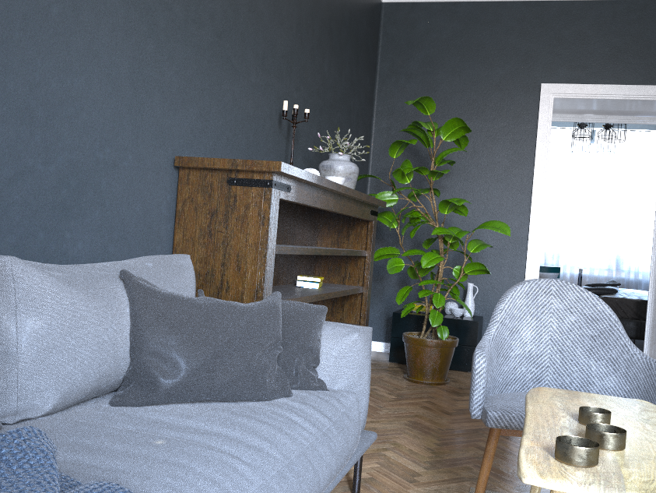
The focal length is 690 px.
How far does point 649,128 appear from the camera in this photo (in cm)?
961

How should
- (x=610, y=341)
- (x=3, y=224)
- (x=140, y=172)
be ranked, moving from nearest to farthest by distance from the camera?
(x=3, y=224) < (x=610, y=341) < (x=140, y=172)

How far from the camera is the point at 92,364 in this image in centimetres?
170

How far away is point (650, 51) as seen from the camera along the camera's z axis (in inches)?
206

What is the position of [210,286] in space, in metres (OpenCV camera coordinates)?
(-0.46, 0.16, 2.75)

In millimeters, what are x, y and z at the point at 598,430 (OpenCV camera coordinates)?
(512, 347, 1284)

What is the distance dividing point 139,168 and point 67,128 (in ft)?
1.38

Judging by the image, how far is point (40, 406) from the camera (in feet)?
5.28

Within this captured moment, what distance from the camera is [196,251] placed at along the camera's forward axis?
9.08ft

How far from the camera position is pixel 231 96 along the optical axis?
10.6 ft

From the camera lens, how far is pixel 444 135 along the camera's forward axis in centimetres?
455

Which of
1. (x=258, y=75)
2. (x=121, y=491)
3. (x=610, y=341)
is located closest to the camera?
(x=121, y=491)

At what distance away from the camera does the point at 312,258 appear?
445 cm

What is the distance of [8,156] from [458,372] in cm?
380

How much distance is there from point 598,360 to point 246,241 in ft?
4.51

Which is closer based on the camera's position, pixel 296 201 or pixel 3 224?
pixel 3 224

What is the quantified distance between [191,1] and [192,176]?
0.71 m

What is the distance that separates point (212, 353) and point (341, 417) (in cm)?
46

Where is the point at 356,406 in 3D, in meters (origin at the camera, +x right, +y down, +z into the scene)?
(0.09, 0.50, 2.14)

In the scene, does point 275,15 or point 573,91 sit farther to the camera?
point 573,91

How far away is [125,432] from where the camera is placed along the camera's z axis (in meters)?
1.55

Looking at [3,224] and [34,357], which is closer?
[34,357]

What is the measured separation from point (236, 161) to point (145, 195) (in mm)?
367
